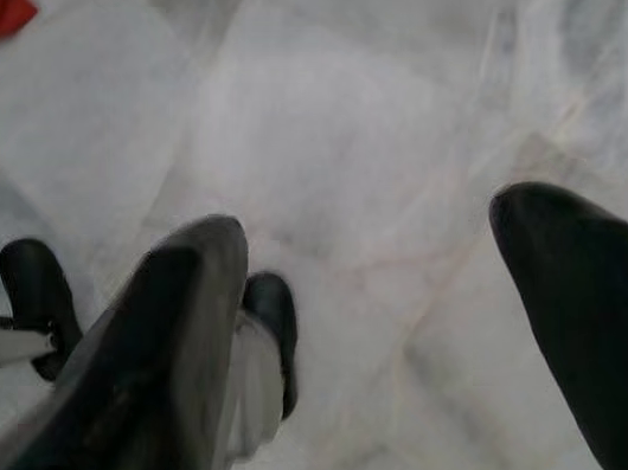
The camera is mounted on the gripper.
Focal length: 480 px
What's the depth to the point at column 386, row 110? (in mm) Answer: Around 607 mm.
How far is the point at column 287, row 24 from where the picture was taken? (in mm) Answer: Around 603 mm.
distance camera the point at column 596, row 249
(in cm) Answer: Around 7.0 cm.
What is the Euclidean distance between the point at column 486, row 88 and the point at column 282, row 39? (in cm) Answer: Around 27.3 cm.
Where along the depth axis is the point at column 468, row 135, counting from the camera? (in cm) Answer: Around 60.8 cm.
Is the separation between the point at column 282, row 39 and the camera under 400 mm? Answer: No.
